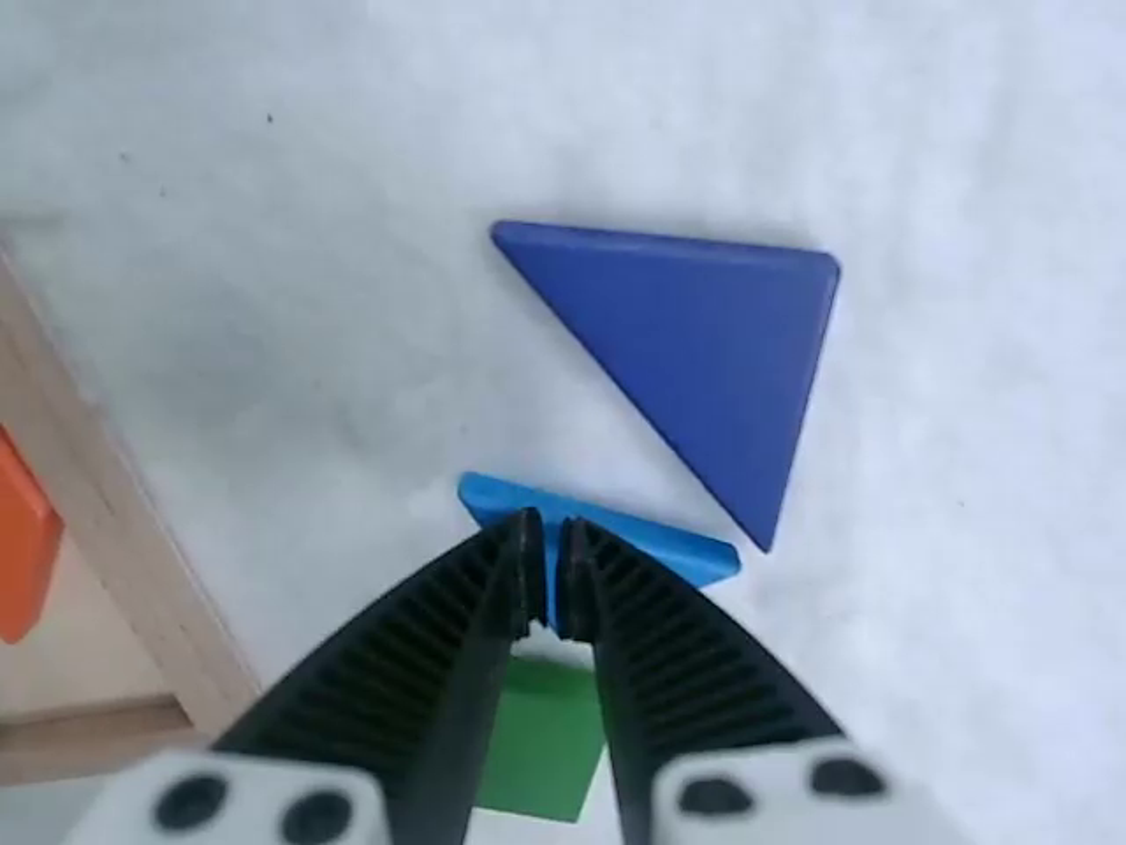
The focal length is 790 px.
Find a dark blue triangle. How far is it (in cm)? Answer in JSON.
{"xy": [695, 344], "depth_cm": 10.8}
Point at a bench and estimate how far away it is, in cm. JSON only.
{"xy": [880, 106], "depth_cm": 9.9}
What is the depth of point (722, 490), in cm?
11.9
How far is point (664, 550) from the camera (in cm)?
12.7
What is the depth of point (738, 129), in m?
0.10
